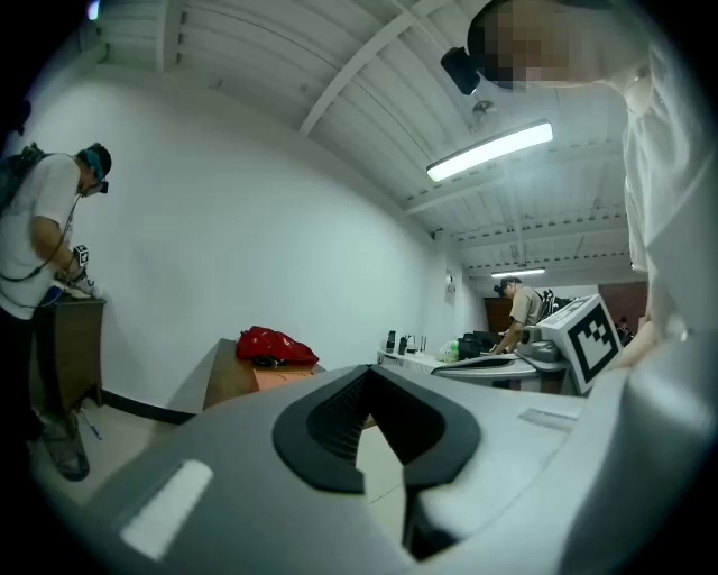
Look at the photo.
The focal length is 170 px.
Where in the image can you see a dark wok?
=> not in this picture
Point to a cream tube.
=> no cream tube in this image
